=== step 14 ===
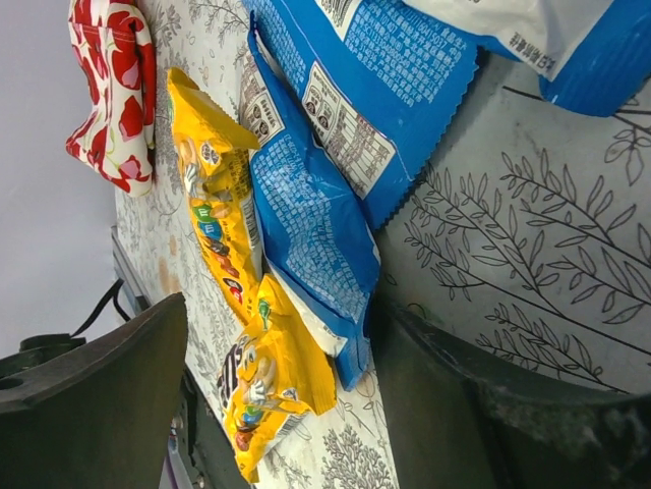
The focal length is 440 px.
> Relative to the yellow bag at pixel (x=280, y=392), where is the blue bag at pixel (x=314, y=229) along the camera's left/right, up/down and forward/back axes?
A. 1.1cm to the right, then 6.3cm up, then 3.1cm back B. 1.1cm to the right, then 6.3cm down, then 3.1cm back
A.
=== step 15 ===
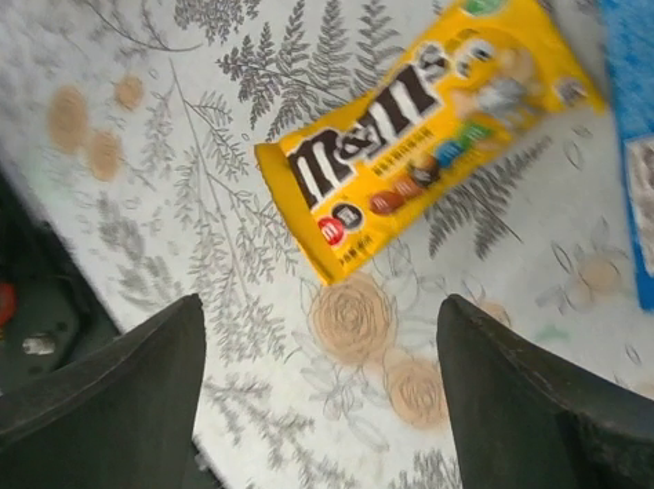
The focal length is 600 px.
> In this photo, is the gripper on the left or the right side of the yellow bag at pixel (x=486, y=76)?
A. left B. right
A.
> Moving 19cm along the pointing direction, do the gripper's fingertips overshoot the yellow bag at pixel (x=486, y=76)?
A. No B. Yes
B.
